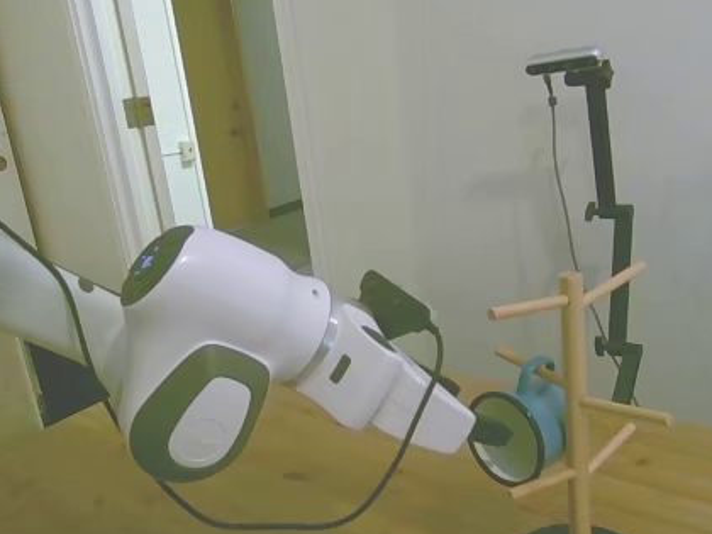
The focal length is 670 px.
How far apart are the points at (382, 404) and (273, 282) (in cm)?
11.9
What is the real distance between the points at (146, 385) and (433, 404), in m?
0.202
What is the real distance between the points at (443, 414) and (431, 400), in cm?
1.6
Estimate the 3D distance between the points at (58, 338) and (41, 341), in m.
0.012
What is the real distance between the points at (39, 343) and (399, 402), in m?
0.276
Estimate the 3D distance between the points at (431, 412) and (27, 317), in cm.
30.8
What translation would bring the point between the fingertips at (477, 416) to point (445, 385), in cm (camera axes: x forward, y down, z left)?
2.6, -2.4, 2.7
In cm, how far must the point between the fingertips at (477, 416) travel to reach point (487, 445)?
5.6
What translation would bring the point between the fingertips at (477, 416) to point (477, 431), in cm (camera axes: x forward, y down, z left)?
-7.0, -0.4, 1.3
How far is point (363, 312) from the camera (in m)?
0.532
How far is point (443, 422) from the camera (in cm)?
49.2
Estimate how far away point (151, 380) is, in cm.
45.2
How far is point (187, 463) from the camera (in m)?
0.453
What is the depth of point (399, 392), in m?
0.482
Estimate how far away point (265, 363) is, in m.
0.474
